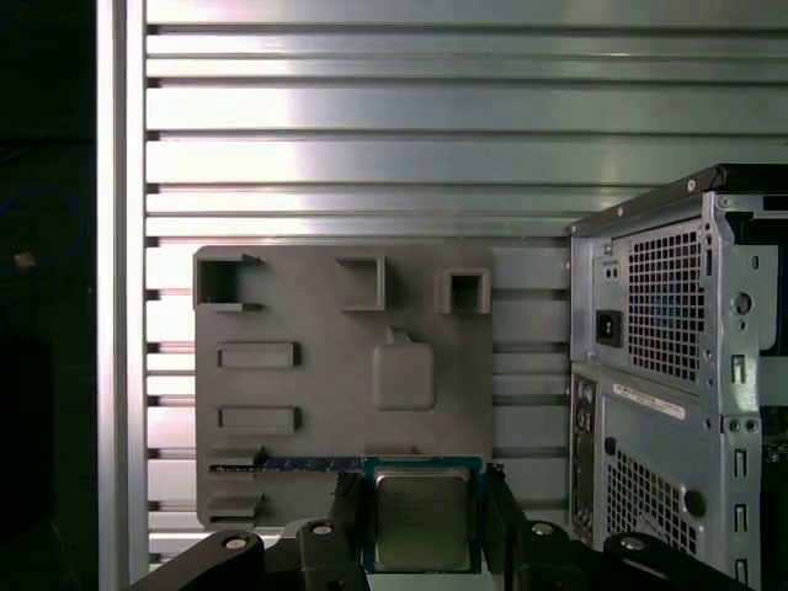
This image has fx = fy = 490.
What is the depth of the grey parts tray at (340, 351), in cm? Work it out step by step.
Physical size ≈ 21.7 cm
Edges: (196, 387), (491, 382)
Size in pixels = sqrt((491 - 196)^2 + (387 - 382)^2) = 295 px
Depth = focal length * physical size / size in pixels = 490 * 21.7 / 295 = 36.0 cm
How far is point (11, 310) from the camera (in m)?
1.19
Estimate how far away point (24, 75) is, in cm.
117.4
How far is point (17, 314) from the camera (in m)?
1.19
